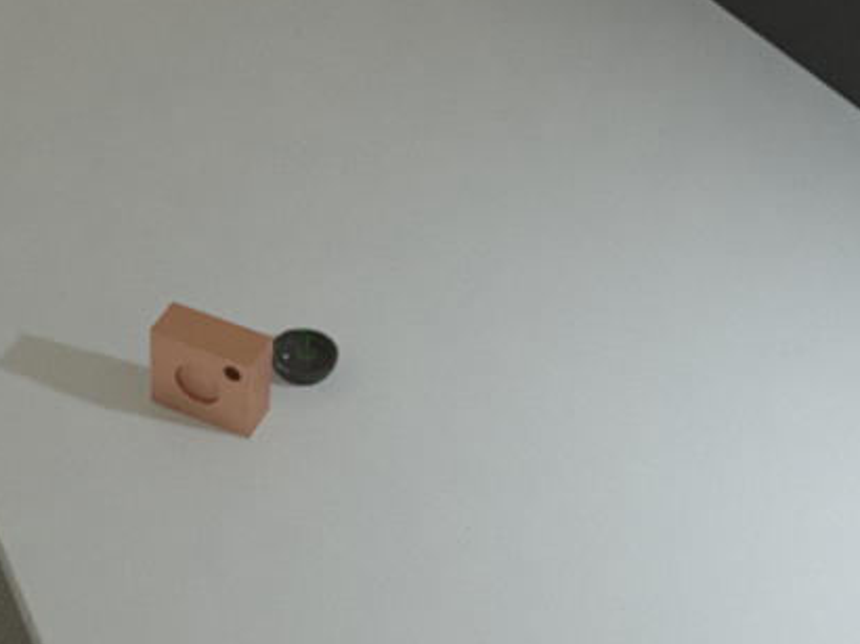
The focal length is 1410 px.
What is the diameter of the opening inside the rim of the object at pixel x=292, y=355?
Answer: 48 mm
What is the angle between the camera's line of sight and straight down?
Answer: 48°
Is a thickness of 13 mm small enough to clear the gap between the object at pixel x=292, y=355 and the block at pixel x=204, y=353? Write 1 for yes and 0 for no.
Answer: 1
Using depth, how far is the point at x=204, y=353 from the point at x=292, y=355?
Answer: 119 mm
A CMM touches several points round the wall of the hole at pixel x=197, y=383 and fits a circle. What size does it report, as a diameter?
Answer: 37 mm
